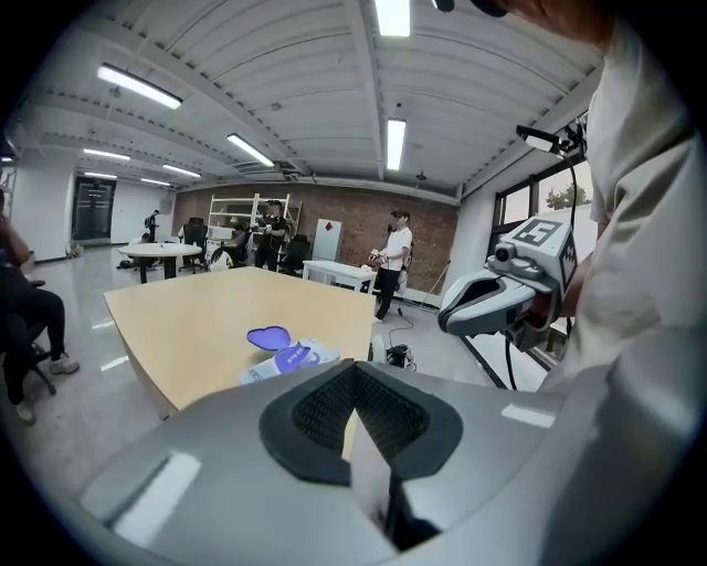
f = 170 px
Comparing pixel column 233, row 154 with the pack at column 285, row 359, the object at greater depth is pixel column 233, row 154.
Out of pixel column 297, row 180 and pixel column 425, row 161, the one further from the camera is pixel column 297, row 180.
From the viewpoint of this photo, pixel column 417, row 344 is 2.16 metres away.
